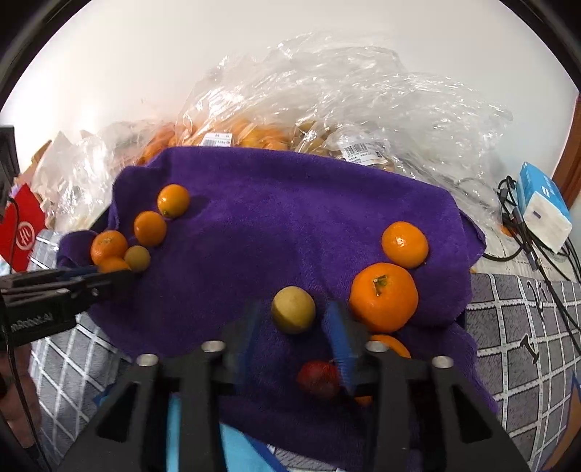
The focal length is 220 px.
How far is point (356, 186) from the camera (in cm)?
19.0
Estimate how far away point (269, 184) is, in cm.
21.6
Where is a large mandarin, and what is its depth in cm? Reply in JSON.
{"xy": [383, 297], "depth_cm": 10.9}
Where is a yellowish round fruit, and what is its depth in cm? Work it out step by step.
Pixel: (293, 309)
Opposite edges: (271, 310), (315, 310)
Span in pixels = 315 − 271 = 44 px
Real span ≈ 2.5 cm
Distance from the camera = focal length × real span / span in pixels = 220 × 2.5 / 44 = 12.5 cm
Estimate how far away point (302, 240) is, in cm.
17.5
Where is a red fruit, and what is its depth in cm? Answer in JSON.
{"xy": [319, 378], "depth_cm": 9.8}
